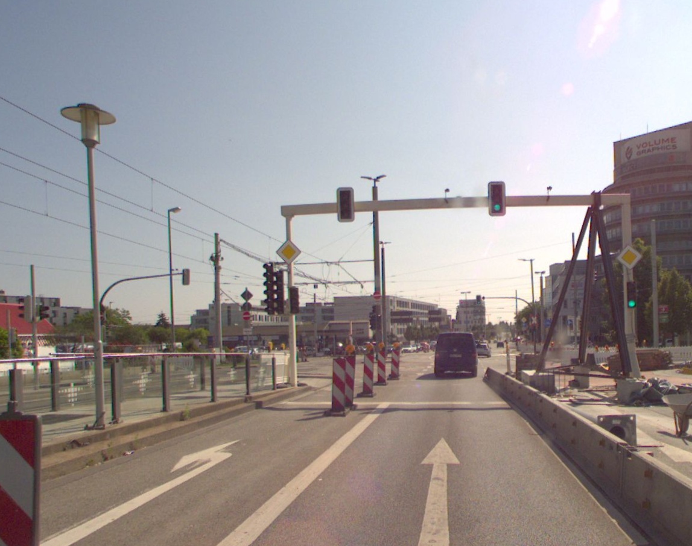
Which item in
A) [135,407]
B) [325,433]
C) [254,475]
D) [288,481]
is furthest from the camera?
[135,407]

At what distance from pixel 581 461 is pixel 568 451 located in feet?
2.44

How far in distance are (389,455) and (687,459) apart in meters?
3.84

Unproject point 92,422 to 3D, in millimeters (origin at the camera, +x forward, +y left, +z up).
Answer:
(9679, 3879, -2339)

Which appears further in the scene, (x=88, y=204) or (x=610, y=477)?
(x=88, y=204)

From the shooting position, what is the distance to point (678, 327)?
172 feet

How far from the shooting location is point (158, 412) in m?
10.7

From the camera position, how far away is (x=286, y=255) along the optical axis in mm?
19226

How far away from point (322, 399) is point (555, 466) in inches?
385

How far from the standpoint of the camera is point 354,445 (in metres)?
8.57

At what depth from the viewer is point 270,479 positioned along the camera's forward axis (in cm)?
647

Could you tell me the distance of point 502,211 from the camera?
17.8 meters

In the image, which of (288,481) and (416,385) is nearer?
(288,481)

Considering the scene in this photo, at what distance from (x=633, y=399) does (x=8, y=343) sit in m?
36.6

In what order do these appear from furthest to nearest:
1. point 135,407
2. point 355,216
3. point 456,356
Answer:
point 456,356
point 355,216
point 135,407

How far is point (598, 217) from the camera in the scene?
1725cm

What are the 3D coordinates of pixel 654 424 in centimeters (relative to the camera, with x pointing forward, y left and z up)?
(1002, -580, -279)

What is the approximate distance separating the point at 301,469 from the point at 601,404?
8.73 m

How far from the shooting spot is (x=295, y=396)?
16.7m

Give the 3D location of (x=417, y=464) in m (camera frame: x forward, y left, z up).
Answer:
(6.95, -0.89, -2.34)

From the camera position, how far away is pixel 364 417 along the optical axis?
11.6 m

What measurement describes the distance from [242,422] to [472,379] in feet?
43.9
